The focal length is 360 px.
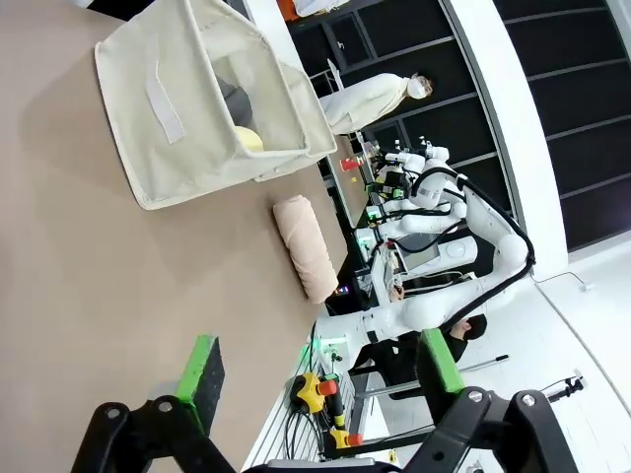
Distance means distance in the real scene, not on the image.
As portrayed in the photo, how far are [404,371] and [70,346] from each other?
2412 mm

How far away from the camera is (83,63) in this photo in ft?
0.988

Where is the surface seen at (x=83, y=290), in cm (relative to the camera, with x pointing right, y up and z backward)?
(-19.4, -4.0, -25.5)

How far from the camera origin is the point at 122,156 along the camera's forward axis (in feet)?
1.108

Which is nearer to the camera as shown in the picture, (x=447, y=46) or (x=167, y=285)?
(x=167, y=285)

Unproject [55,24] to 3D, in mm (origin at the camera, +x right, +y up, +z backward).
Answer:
(-282, 238, -261)

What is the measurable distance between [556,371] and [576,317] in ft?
2.703

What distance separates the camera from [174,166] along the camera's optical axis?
337 mm

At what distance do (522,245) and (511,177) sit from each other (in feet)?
11.441

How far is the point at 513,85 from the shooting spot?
3409mm

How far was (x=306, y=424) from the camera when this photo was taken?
0.848 metres

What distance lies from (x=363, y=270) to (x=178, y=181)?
2.007 metres

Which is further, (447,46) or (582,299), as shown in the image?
(447,46)

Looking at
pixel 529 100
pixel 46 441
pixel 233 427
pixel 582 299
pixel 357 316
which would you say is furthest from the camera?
pixel 529 100

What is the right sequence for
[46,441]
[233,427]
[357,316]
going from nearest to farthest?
[46,441] < [233,427] < [357,316]

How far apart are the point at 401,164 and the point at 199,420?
1164mm

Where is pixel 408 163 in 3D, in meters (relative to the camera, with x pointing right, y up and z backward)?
(0.321, 0.271, -1.178)

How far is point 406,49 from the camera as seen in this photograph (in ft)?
12.602

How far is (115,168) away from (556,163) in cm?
458.9

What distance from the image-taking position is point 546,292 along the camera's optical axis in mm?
3582

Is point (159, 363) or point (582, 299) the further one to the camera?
point (582, 299)

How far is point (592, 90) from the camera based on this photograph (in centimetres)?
311.8

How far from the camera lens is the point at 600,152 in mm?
3344
